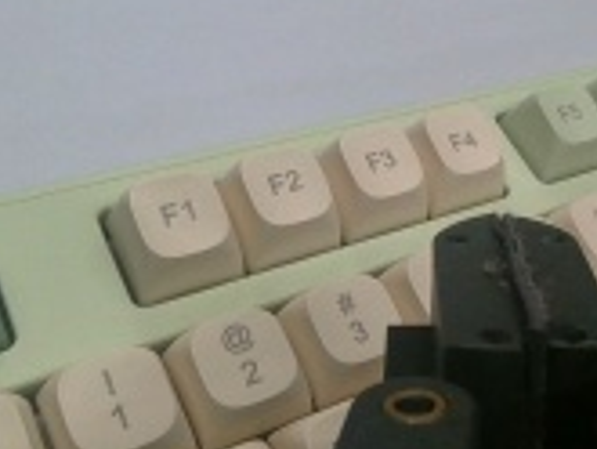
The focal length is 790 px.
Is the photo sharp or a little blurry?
A little blurry.
What is the direct line distance between the keyboard at x=193, y=208 and the point at x=226, y=356? No need to be exact.
About 26 mm, straight-line.
distance from the point at x=468, y=403 to the point at x=540, y=1? No need to be exact.
Roughly 223 mm.
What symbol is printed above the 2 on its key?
An @ symbol is printed above the 2.
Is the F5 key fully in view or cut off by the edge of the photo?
The F5 key is partly cut off by the right edge of the photo.
